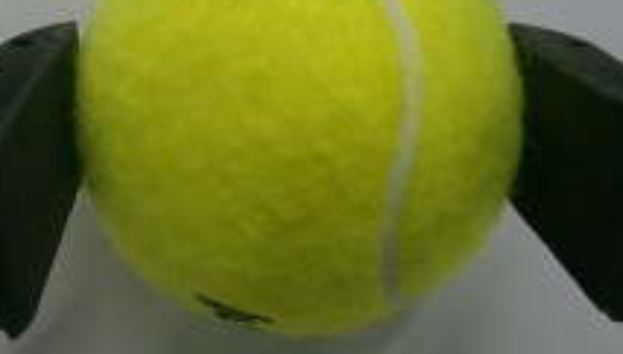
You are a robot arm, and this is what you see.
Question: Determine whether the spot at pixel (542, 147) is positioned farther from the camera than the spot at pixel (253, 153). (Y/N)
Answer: Y.

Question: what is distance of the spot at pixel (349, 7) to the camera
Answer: About 0.077 m.

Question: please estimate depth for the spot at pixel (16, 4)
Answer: About 0.127 m.

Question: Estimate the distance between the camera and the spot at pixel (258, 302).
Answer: About 0.091 m.

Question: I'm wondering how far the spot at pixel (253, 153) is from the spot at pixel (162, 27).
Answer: About 0.021 m.

